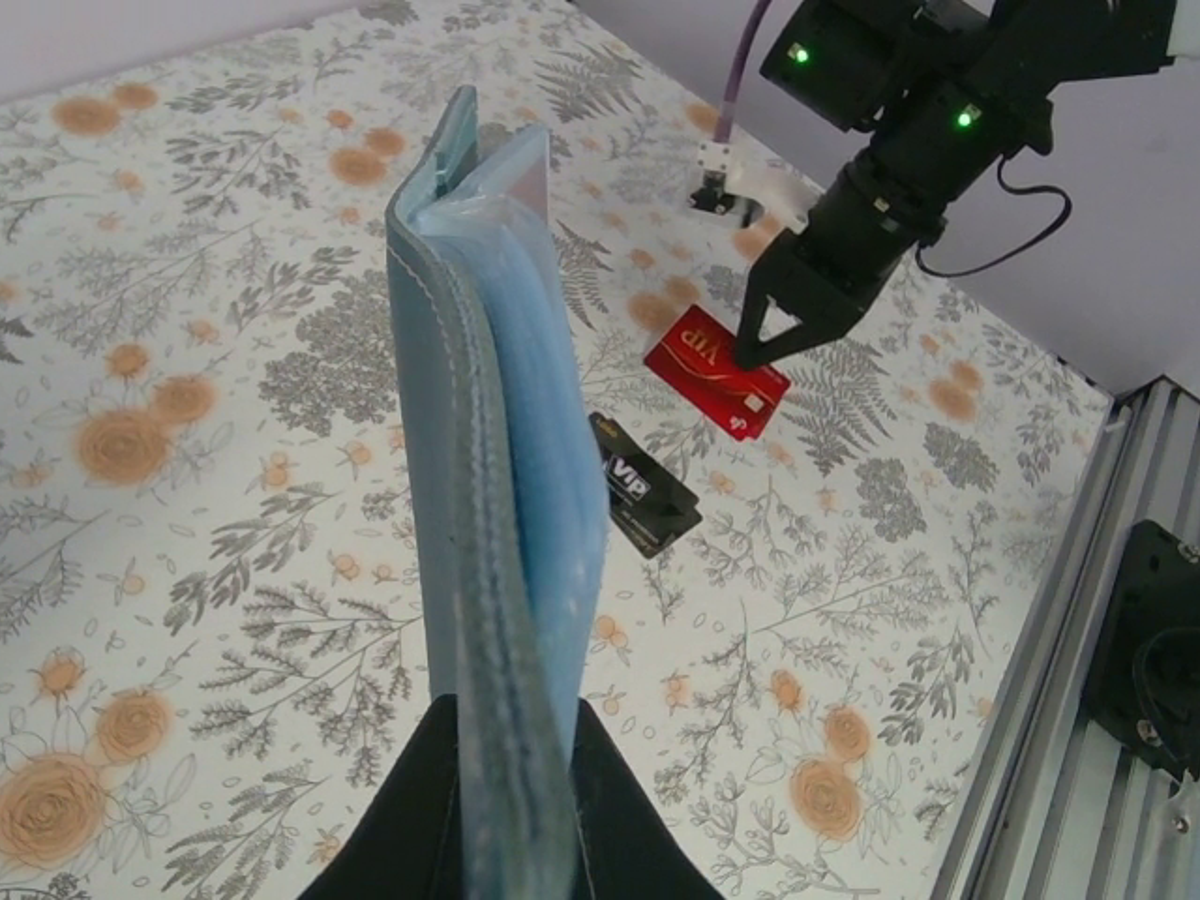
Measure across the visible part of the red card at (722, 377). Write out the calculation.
Actual size ≈ 8.9 cm
Edge pixels: (668, 333), (769, 415)
Apparent size = √((769 - 668)² + (415 - 333)²) = 130 px
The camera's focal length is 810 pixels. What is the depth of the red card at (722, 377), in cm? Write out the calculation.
Distance from the camera = focal length × actual size / apparent size = 810 × 8.9 / 130 = 55.5 cm
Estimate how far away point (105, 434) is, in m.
0.414
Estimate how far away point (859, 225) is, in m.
0.437
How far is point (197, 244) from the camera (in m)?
0.502
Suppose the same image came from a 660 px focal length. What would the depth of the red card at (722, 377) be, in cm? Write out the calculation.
Distance from the camera = focal length × actual size / apparent size = 660 × 8.9 / 130 = 45.2 cm
